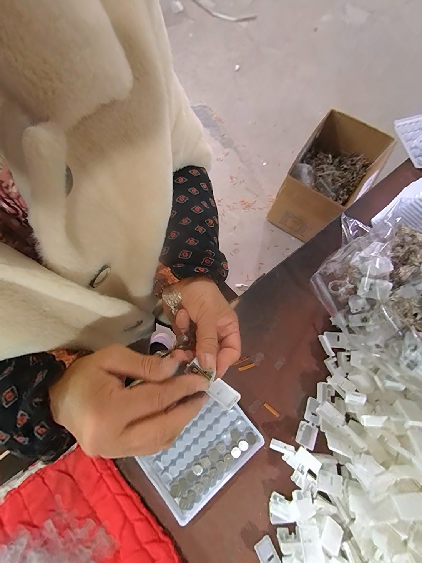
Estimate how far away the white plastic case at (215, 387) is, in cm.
21.7
